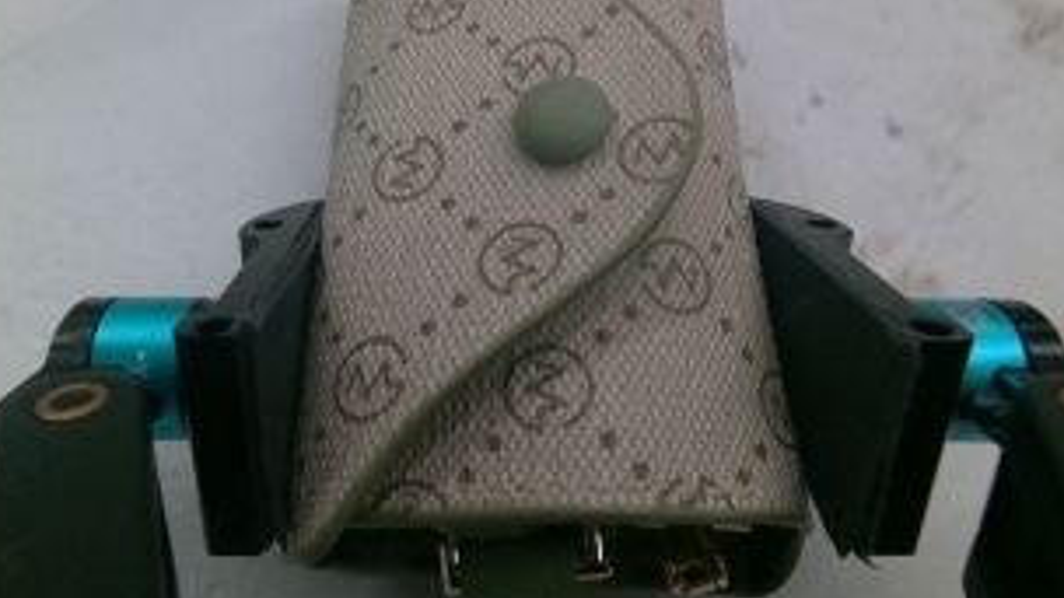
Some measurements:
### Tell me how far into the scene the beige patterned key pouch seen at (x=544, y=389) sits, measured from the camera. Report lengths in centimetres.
7.7 centimetres, roughly.

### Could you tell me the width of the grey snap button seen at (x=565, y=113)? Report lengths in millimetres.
roughly 11 millimetres

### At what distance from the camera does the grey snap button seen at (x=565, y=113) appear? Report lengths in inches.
3.3 inches.

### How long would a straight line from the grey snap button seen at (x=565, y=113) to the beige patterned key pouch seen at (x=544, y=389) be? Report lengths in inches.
They're about 1.2 inches apart.

